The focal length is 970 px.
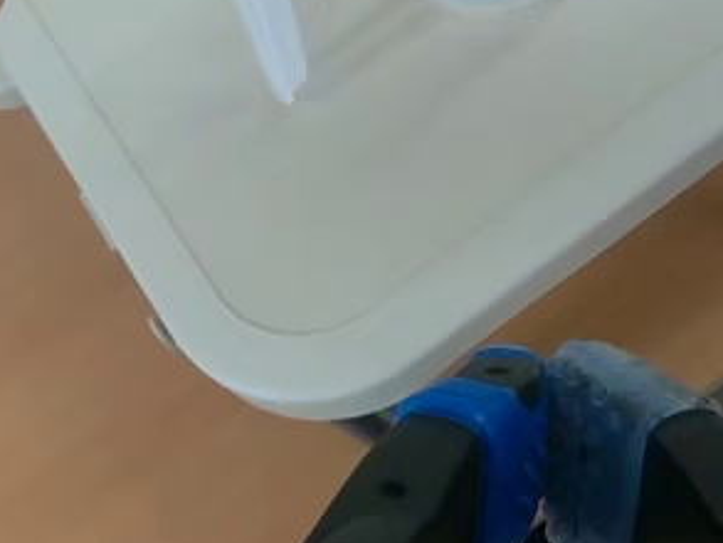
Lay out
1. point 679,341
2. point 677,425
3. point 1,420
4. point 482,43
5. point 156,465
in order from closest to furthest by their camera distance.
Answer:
point 677,425
point 482,43
point 679,341
point 156,465
point 1,420

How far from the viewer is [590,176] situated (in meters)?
0.31

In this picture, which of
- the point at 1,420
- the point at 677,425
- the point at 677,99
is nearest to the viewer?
the point at 677,425

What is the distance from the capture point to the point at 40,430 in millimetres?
586

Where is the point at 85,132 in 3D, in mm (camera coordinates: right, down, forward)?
(-99, -50, 369)

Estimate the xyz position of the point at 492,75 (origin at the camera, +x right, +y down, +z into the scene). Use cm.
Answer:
(4.4, -6.5, 33.0)

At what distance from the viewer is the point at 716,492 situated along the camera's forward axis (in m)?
0.09

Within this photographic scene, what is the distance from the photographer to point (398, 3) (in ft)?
1.15

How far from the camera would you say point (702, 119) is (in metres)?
0.30

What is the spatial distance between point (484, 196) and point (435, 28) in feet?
0.22

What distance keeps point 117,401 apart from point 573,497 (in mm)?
496

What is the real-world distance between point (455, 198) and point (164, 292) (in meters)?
0.10

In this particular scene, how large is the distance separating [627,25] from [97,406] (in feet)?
1.28

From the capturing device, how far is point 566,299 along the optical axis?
509 mm

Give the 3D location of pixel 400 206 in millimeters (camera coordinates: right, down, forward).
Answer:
(14, -21, 323)

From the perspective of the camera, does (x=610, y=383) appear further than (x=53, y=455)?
No

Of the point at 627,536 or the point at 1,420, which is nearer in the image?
the point at 627,536

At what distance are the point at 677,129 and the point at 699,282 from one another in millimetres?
207

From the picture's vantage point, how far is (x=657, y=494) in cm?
9.6

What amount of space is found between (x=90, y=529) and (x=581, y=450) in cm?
49.5

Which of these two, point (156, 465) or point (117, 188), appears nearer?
point (117, 188)

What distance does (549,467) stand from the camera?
0.12 metres

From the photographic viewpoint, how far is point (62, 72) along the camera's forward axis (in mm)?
381
